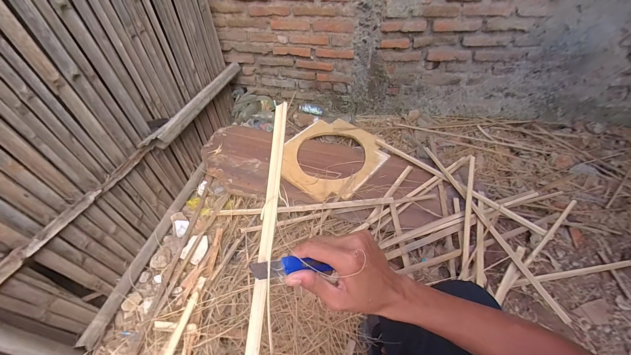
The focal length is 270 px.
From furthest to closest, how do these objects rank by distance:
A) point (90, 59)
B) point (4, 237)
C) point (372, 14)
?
point (372, 14) → point (90, 59) → point (4, 237)

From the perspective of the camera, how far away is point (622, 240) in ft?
3.403

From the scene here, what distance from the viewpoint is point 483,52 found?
4.340 feet

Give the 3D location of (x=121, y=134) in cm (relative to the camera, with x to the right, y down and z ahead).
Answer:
(-65.0, -14.6, 91.0)

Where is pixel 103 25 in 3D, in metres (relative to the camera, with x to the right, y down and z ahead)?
(-0.632, -0.455, 0.808)

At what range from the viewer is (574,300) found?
2.940 feet

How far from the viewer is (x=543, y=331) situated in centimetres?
32.8

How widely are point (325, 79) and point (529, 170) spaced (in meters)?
1.096

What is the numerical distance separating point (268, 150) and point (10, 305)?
0.947 m

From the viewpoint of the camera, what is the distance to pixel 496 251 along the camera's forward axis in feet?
3.153

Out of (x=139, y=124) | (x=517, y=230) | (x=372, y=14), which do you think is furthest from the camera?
(x=372, y=14)

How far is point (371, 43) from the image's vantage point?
1351mm

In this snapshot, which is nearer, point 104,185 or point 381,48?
point 104,185

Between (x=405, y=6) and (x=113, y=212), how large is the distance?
142.9cm

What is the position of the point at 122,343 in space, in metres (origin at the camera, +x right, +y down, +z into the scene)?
(-0.572, 0.494, 0.804)

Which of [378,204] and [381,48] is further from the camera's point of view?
[381,48]

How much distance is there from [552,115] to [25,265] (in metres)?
2.237

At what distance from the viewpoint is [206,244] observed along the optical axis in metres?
1.035

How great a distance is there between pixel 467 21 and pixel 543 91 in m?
0.577

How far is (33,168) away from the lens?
68.4cm

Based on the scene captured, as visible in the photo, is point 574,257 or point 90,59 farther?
point 574,257

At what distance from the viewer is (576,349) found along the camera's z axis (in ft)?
1.058

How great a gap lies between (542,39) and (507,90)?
26.0 centimetres
